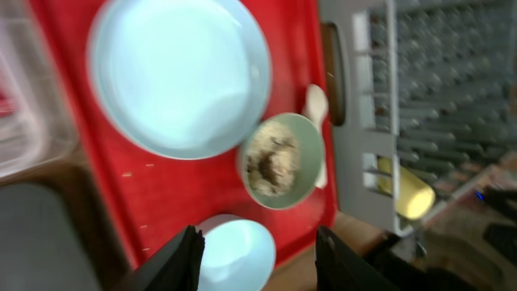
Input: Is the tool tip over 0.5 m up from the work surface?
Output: No.
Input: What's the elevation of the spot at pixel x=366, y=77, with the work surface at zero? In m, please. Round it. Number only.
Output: 0.06
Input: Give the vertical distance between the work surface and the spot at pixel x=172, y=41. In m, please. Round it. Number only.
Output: 0.00
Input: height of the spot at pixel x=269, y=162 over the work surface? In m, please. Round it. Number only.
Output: 0.03
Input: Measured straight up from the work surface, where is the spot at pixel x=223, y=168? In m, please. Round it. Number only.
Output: 0.00
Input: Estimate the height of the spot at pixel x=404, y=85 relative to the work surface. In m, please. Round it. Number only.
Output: 0.02
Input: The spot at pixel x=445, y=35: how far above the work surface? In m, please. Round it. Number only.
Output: 0.03
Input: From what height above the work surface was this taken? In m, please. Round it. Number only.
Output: 0.30
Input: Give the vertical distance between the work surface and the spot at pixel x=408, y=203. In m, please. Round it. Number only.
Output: 0.10
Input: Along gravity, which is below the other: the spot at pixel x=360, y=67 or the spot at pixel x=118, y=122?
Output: spot at pixel x=118, y=122
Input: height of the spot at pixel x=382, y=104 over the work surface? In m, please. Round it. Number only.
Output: 0.08
